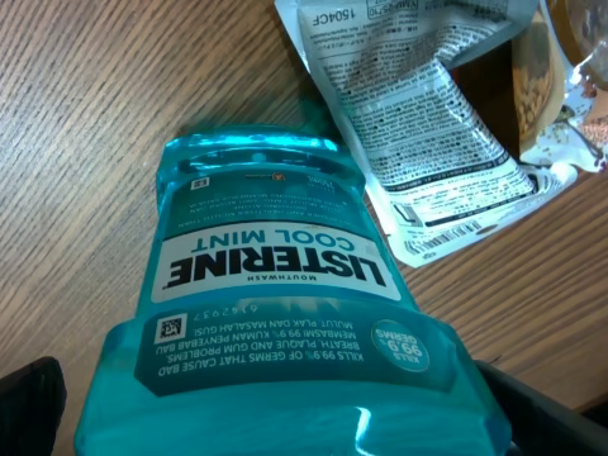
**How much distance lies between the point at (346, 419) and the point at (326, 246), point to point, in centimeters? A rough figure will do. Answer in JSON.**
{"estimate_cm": 4}

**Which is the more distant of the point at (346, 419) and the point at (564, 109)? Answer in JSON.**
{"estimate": "point at (564, 109)"}

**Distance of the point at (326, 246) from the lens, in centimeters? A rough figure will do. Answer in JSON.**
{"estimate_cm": 10}

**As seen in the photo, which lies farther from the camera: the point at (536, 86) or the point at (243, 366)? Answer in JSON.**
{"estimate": "point at (536, 86)"}

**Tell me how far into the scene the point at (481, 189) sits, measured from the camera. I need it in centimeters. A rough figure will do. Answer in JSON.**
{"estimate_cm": 15}

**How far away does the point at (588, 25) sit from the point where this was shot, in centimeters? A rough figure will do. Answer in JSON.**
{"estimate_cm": 13}

